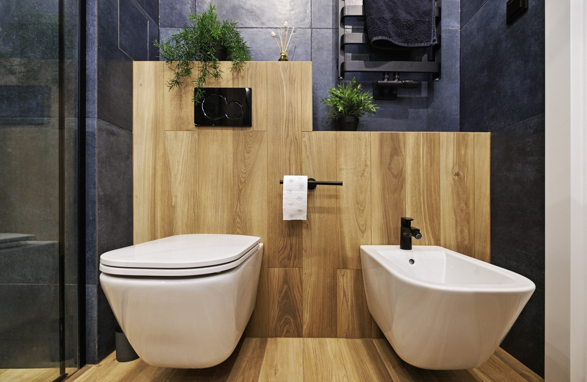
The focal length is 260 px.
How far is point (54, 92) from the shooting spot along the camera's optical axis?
94 centimetres

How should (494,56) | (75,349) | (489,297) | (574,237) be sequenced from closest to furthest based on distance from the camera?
(489,297), (574,237), (75,349), (494,56)

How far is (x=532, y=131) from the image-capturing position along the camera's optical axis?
1.01 m

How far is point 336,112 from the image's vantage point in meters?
1.35

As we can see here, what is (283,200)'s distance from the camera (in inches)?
46.3

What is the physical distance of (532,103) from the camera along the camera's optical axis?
101 cm

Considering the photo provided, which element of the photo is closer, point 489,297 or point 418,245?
point 489,297

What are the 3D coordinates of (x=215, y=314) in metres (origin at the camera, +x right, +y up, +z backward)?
(-0.23, -0.36, -0.76)

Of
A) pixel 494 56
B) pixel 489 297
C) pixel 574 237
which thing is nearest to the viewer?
pixel 489 297

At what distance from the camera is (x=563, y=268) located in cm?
87

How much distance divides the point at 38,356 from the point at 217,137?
1045 mm

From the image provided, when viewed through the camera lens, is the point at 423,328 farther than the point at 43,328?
No

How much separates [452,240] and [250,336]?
43.3 inches

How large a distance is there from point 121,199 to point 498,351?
1.84 meters

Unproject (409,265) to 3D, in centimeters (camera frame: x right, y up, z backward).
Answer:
(50, -32, -110)

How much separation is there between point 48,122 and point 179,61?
601 mm

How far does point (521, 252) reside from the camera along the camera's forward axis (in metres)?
1.06

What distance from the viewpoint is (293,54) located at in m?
1.51

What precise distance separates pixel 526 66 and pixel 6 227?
1.95 m

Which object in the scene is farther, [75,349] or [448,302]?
[75,349]

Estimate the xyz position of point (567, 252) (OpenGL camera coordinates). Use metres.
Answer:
(0.91, -0.20, -0.86)

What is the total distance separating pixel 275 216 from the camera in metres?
1.27

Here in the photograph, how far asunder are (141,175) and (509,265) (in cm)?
174
